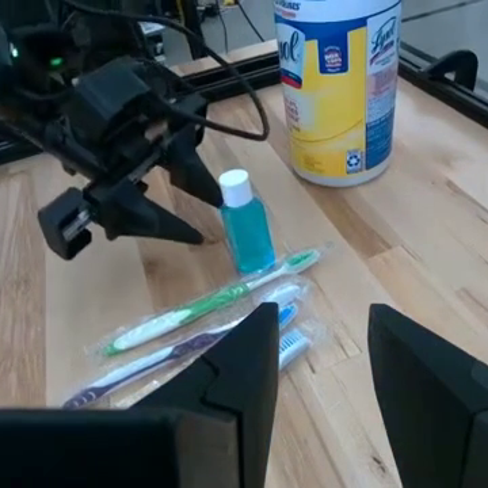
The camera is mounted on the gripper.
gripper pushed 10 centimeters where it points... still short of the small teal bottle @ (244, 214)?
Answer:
yes
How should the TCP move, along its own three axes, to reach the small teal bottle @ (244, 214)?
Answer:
The fingertips will meet the small teal bottle @ (244, 214) after a gripper-frame move of 4.0 centimeters to the left, 4.1 centimeters down and 22.8 centimeters forward.
